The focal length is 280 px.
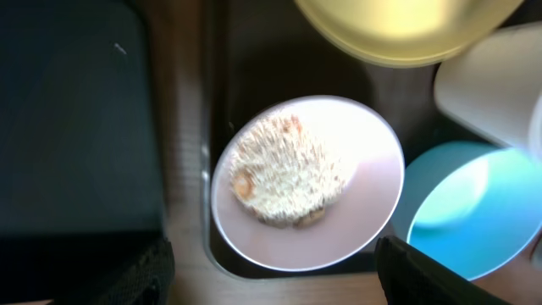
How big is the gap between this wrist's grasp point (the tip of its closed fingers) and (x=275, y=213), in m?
0.109

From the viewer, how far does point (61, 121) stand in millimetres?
169

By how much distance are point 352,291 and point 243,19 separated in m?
0.265

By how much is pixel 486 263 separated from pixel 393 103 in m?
0.161

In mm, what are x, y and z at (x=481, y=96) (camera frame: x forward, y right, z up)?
(157, 120, 33)

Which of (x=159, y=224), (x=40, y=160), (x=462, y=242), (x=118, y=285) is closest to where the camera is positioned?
(x=118, y=285)

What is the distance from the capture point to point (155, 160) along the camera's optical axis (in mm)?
189

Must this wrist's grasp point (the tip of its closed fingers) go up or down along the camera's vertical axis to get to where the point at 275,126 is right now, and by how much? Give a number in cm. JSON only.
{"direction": "up", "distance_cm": 5.1}

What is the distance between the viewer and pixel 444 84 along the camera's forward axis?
0.188m

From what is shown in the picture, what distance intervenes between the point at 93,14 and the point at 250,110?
10.3 cm

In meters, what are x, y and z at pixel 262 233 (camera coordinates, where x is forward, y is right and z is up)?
(0.200, -0.008, -0.058)

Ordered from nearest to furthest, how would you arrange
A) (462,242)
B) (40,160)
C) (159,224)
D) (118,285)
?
(118,285) → (40,160) → (159,224) → (462,242)

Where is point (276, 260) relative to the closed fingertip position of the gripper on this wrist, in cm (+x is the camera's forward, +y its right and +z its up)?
(9.6, 0.3, -4.1)

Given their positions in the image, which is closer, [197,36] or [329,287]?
[197,36]

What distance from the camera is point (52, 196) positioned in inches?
7.34

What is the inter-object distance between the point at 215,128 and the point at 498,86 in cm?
16.7

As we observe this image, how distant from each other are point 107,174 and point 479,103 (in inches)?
9.47

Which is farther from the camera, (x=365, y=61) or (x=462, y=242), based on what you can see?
(x=462, y=242)

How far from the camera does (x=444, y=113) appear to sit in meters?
0.213

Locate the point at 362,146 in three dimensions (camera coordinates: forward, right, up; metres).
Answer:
(0.195, 0.063, 0.004)

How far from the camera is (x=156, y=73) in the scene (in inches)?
6.61

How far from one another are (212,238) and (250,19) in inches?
6.40

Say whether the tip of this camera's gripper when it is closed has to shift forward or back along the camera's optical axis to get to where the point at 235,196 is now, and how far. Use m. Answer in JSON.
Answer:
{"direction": "forward", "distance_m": 0.092}

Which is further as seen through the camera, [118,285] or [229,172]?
[229,172]

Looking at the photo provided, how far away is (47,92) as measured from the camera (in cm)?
16.2

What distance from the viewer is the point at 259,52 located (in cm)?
17.3

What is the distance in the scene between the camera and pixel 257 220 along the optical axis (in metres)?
0.201
